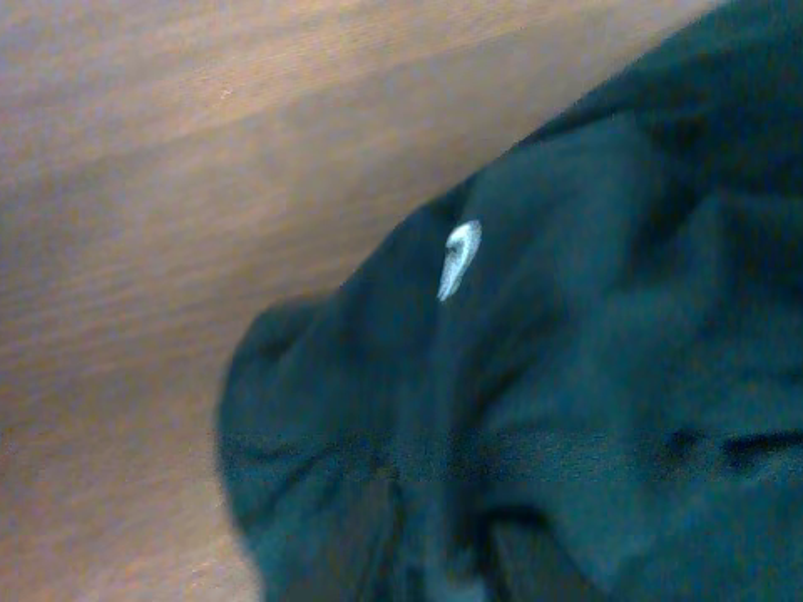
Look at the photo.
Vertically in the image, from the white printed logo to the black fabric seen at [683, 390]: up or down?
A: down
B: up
A: down
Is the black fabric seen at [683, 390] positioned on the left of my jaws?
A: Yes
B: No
B: No
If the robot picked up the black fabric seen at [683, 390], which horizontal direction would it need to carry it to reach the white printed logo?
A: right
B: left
B: left
